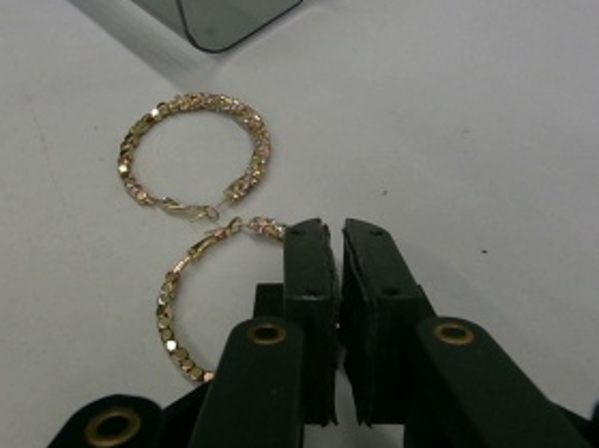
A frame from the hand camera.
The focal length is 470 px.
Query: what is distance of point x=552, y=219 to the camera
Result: Estimated at 0.122 metres.
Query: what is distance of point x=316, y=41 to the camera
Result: Estimated at 0.160 metres.
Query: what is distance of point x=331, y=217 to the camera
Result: Estimated at 0.123 metres.
